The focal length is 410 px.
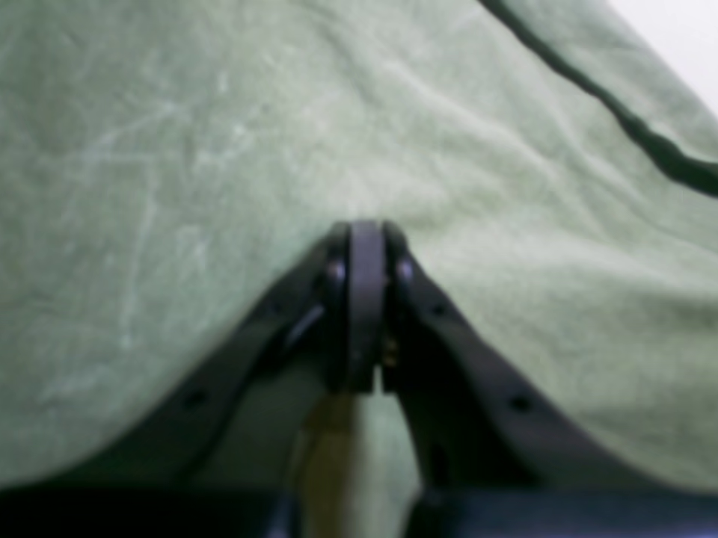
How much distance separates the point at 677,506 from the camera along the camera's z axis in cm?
4.1

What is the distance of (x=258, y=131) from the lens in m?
0.13

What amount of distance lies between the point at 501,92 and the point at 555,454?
13.8 centimetres

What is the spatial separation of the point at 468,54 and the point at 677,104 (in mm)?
99

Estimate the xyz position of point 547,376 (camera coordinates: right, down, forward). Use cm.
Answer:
(7.0, 4.0, 15.1)

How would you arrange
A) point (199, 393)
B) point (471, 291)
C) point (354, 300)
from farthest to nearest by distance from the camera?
1. point (471, 291)
2. point (354, 300)
3. point (199, 393)

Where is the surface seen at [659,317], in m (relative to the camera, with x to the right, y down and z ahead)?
(0.121, 0.020, 0.163)

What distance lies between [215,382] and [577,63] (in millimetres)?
180

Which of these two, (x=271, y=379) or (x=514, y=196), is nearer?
(x=271, y=379)

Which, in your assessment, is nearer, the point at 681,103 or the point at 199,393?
the point at 199,393

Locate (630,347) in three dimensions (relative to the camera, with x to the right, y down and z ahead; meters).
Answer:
(0.108, 0.031, 0.160)

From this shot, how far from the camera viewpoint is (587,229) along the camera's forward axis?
0.16 metres

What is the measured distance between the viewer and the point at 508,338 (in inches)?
5.83

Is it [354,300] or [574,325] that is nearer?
[354,300]

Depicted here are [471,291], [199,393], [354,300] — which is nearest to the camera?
[199,393]

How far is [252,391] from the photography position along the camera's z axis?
69 mm

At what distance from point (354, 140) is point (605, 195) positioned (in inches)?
4.13

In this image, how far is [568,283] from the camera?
153 mm

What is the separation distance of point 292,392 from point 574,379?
119 mm

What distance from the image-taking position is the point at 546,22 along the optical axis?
15.9 centimetres

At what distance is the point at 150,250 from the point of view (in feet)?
0.40

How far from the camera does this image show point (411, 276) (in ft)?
0.32

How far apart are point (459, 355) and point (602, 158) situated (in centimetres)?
14.0
